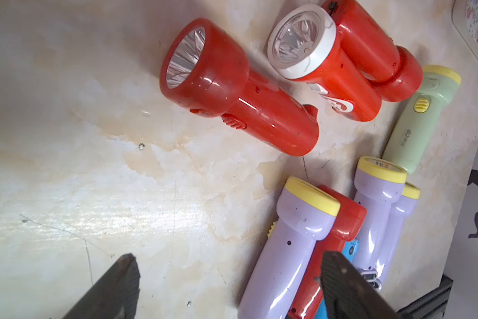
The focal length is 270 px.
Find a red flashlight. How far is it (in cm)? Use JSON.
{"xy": [209, 79], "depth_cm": 12.8}
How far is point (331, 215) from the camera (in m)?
0.21
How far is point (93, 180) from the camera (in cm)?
14.9
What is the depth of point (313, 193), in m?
0.20
